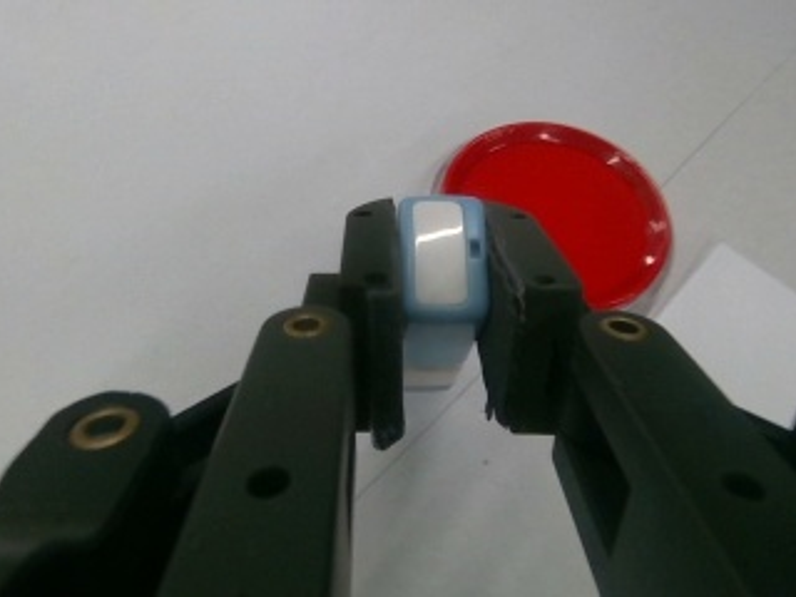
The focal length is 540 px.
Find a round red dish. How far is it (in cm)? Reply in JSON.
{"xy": [538, 167], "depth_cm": 18.3}
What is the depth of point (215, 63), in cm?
21.6
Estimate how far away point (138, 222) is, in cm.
17.8
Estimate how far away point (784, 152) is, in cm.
21.1
